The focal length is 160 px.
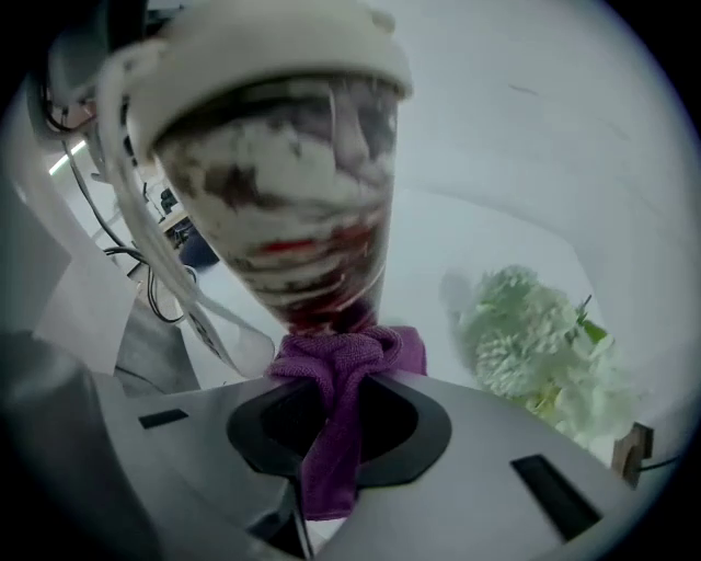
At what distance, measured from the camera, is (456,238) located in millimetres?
288

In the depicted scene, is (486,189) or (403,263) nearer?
(403,263)

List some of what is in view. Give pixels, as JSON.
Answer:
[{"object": "lidded drink container", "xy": [274, 185]}, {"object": "purple cloth", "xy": [344, 363]}]

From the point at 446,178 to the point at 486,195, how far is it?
12.0 cm

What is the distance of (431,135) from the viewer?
0.328 m

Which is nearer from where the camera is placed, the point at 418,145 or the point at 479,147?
the point at 479,147

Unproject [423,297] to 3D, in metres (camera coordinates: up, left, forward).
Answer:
(-0.024, -0.103, 0.222)

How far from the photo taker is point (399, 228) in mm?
317

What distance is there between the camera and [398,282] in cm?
24.0

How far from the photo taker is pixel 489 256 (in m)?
0.247

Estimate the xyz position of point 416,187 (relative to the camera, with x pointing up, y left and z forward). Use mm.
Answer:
(281, -201, 444)

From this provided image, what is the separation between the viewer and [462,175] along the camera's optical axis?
34.8 centimetres

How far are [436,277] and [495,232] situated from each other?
225mm

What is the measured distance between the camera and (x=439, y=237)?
293 millimetres

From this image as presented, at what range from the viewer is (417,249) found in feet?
0.908

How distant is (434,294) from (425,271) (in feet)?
0.135

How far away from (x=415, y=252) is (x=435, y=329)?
0.443 feet
